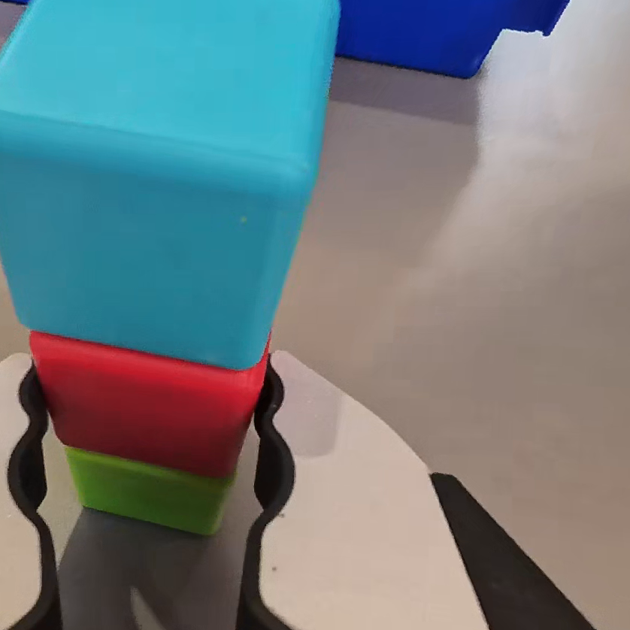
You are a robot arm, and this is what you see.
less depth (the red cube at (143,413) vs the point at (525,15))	the red cube at (143,413)
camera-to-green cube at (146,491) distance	14.2 cm
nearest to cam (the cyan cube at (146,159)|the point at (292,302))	the cyan cube at (146,159)
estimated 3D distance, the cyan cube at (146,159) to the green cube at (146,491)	9.8 cm
